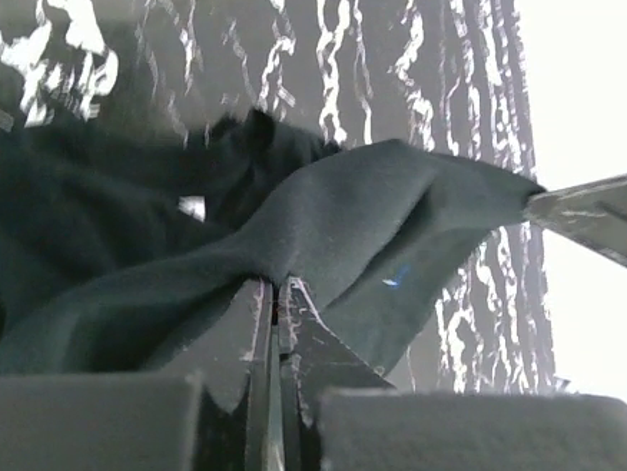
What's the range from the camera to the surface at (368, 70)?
The camera is 45.6 centimeters from the surface at (368, 70).
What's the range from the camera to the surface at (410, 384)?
The camera is 52.3 centimeters from the surface at (410, 384).
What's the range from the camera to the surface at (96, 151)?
The camera is 28.4 centimeters from the surface at (96, 151).
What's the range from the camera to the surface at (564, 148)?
The camera is 76.3 centimeters from the surface at (564, 148).
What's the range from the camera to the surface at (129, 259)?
The camera is 28.8 centimeters from the surface at (129, 259).
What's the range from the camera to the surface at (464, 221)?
The camera is 27.9 centimeters from the surface at (464, 221).
